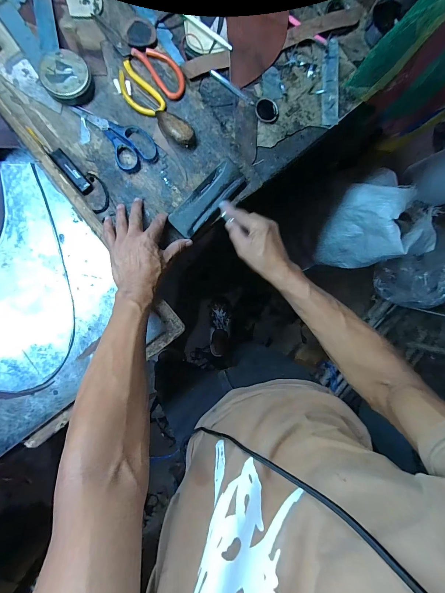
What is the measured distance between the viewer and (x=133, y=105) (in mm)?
463

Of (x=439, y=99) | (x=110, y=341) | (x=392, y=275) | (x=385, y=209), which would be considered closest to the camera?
(x=110, y=341)

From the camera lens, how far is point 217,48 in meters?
0.489

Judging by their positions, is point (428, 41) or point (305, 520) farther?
point (428, 41)

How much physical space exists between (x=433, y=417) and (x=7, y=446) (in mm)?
586

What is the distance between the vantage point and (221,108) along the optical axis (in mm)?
498

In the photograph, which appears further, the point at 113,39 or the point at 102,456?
the point at 113,39

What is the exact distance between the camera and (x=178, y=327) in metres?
0.447

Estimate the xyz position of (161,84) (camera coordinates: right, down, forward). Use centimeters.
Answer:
(-10.5, -36.1, 46.4)

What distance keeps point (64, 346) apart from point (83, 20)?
538mm

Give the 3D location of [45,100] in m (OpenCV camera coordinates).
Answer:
(-0.295, -0.325, 0.452)

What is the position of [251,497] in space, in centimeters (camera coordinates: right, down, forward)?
(2.5, 17.7, 24.0)

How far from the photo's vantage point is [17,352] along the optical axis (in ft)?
1.401

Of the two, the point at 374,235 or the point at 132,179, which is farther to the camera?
the point at 374,235

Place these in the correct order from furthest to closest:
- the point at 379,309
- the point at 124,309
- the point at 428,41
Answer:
1. the point at 379,309
2. the point at 428,41
3. the point at 124,309

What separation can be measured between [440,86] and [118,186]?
2.134 ft

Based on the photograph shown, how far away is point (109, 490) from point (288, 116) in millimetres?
610

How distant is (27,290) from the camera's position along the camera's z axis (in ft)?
1.415

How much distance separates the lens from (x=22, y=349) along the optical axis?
42.6 cm

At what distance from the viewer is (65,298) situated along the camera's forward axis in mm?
433

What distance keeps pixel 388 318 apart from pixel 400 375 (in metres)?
1.250

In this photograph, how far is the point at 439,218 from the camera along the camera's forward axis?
138.7 centimetres

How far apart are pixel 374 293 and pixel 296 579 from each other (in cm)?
143.5
